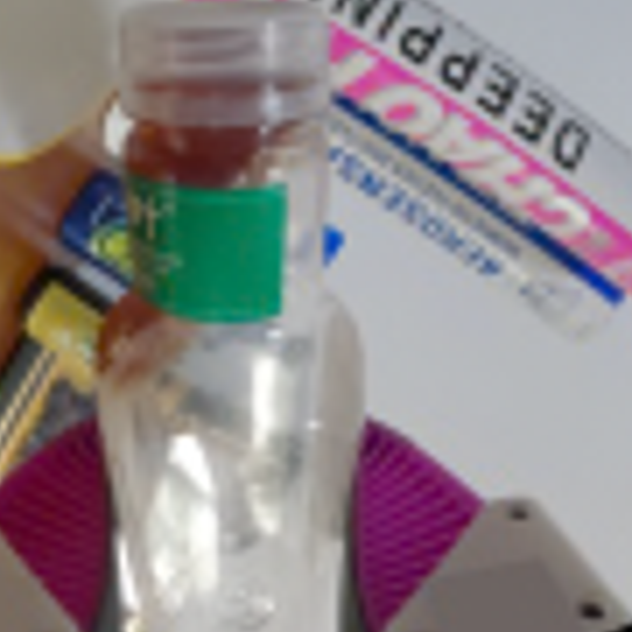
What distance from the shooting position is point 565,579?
0.282 feet

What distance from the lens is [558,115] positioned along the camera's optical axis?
0.907 ft

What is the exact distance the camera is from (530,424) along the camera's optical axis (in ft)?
2.424

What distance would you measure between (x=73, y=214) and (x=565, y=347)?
57.3 centimetres

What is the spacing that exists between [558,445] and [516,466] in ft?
0.201

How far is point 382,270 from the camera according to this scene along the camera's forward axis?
674 millimetres

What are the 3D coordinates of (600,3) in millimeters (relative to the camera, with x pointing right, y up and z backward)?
(349, 340, -596)

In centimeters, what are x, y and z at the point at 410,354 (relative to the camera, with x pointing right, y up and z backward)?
(10.9, -4.7, -70.4)

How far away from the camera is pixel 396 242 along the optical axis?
66.5 cm

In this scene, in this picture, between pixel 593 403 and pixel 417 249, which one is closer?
pixel 417 249

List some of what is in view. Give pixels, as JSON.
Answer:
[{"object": "clear plastic bottle", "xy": [221, 417]}, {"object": "green label band", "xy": [207, 235]}]

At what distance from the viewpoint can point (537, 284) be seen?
39.1 centimetres

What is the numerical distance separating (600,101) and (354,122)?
43.3cm

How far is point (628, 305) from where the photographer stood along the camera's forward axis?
0.701 m

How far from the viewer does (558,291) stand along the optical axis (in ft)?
1.285

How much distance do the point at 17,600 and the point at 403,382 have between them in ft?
2.149

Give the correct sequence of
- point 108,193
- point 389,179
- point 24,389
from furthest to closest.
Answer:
point 24,389, point 108,193, point 389,179

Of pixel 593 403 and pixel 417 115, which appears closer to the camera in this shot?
pixel 417 115
